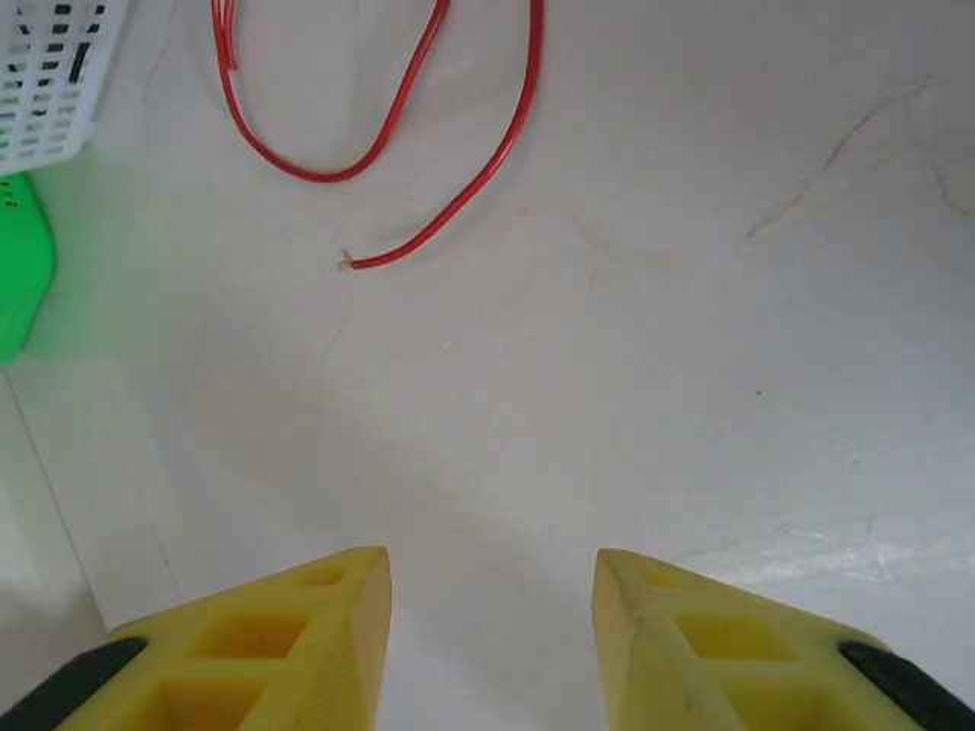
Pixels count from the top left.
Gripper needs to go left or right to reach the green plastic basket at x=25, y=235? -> Left!
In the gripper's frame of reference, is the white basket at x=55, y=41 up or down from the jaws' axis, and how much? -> Move the gripper 82 mm up.
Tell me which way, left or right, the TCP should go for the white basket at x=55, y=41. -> Left, judging by the image.
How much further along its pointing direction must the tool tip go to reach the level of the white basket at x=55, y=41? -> The white basket at x=55, y=41: 216 mm.
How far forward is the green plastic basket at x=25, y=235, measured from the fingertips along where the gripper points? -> About 306 mm, forward only.
